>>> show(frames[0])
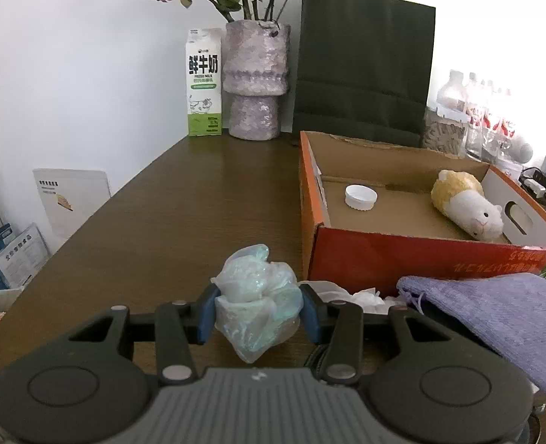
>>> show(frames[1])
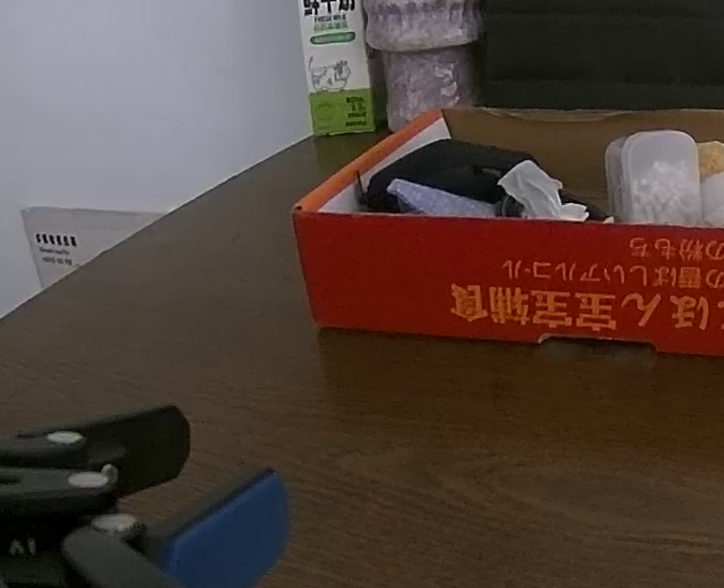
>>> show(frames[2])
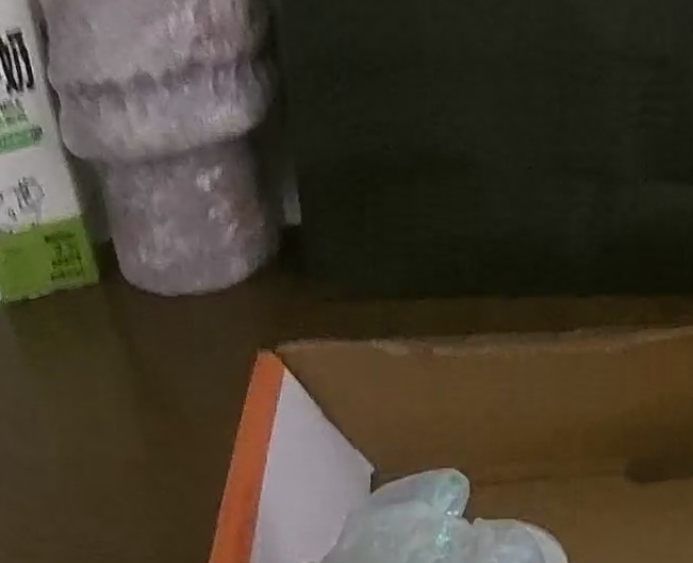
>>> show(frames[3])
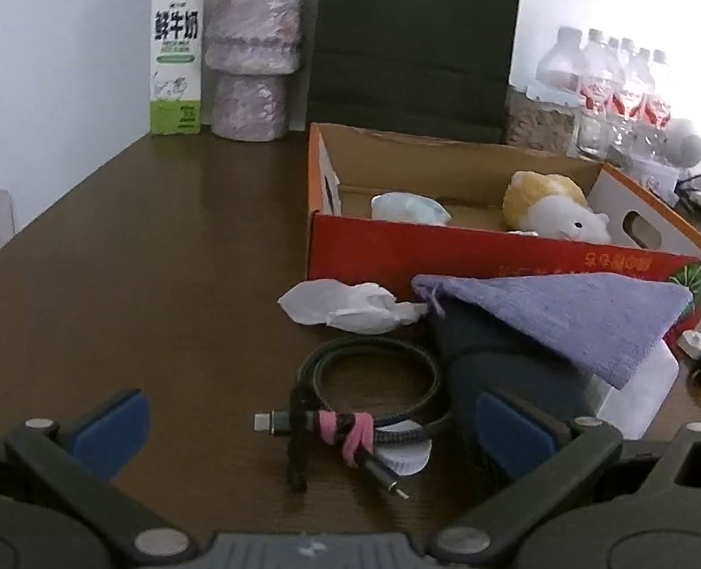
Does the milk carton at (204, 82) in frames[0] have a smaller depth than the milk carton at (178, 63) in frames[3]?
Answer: yes
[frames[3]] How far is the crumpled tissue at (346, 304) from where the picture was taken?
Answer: 0.283 meters
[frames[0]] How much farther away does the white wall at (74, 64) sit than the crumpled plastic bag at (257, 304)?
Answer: 0.444 meters
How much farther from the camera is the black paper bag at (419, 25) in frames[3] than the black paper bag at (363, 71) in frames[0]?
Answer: 0.138 meters
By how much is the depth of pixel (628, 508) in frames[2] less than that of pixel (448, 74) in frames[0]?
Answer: 0.212 meters
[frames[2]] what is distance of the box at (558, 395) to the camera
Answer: 0.287 meters
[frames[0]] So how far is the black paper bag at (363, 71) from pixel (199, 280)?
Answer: 0.452 meters
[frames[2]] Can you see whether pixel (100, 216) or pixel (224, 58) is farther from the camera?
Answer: pixel (100, 216)
